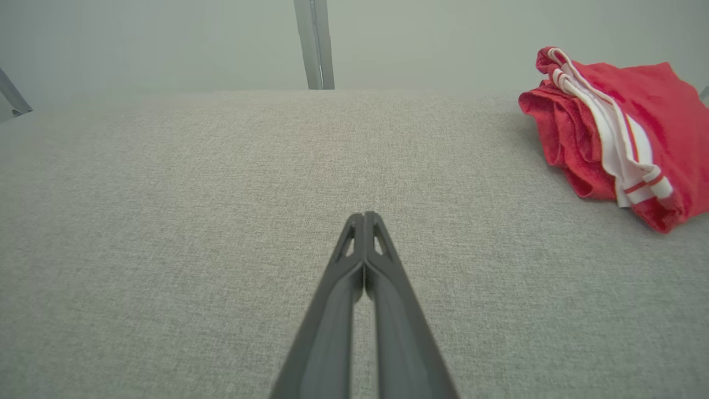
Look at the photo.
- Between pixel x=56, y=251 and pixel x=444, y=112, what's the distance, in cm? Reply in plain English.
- From pixel x=56, y=251 to pixel x=444, y=112 it is 38.7 cm.
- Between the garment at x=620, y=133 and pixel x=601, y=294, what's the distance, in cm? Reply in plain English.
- From the garment at x=620, y=133 to pixel x=601, y=294 it is 12.1 cm.
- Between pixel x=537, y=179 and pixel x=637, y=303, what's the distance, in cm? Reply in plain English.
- From pixel x=537, y=179 to pixel x=637, y=303 it is 10.9 cm.
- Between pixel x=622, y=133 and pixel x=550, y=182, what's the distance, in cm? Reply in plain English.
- From pixel x=622, y=133 to pixel x=550, y=182 it is 5.8 cm.
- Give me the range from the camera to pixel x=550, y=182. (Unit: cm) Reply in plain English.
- Pixel x=550, y=182 lies at roughly 22.6 cm from the camera.
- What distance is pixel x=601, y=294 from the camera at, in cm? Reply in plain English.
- Pixel x=601, y=294 sits 15.8 cm from the camera.
